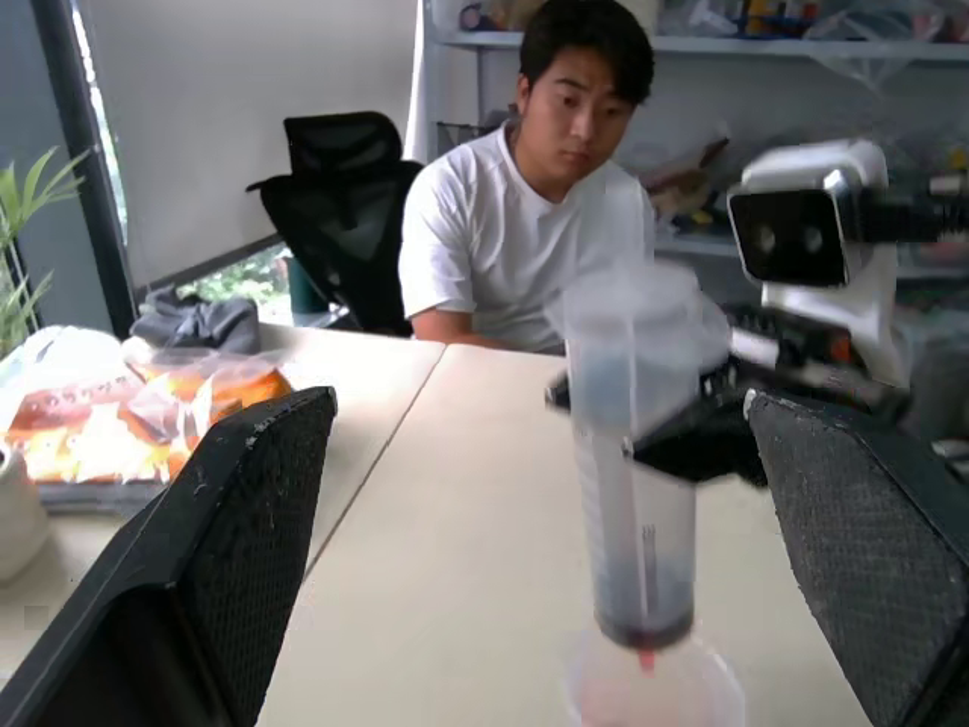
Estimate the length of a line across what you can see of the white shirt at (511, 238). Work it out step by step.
Actual size ≈ 35.6 cm
Edges: (406, 208), (602, 264)
Size in pixels = sqrt((602 - 406)^2 + (264 - 208)^2) = 204 px
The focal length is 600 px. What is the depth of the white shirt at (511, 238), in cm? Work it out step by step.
Distance from the camera = focal length * actual size / size in pixels = 600 * 35.6 / 204 = 104.7 cm
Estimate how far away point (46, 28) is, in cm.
82.7
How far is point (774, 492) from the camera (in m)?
0.095
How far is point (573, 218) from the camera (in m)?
1.017
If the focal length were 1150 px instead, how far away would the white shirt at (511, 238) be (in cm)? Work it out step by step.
Distance from the camera = focal length * actual size / size in pixels = 1150 * 35.6 / 204 = 200.7 cm
